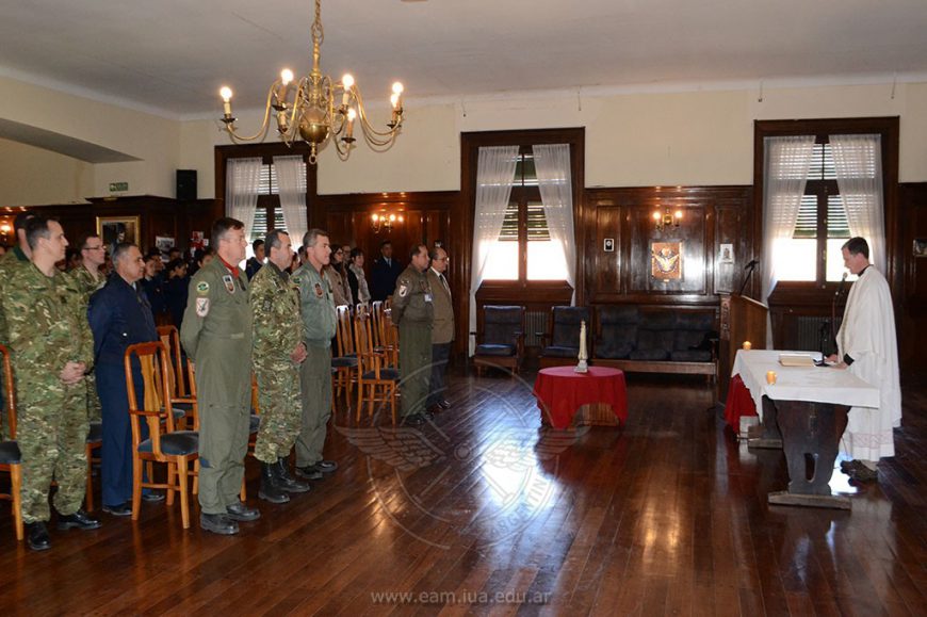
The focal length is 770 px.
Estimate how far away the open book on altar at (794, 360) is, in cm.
544.9
